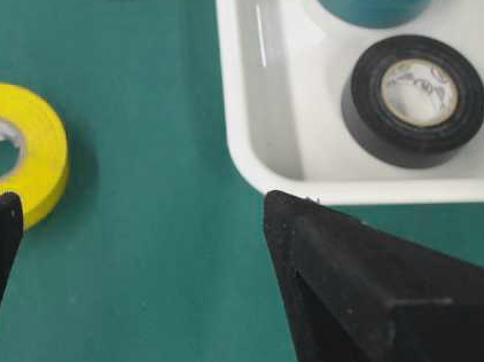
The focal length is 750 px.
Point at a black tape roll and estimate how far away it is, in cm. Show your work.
Pixel: (413, 104)
Endpoints: (353, 72), (475, 133)
Size in pixels = √((475 - 353)² + (133 - 72)²) = 136 px
Actual size ≈ 6.3 cm
Depth = focal length × actual size / size in pixels = 750 × 6.3 / 136 = 34.7 cm
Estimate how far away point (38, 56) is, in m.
0.380
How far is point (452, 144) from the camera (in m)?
0.346
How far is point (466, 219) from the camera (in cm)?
35.4
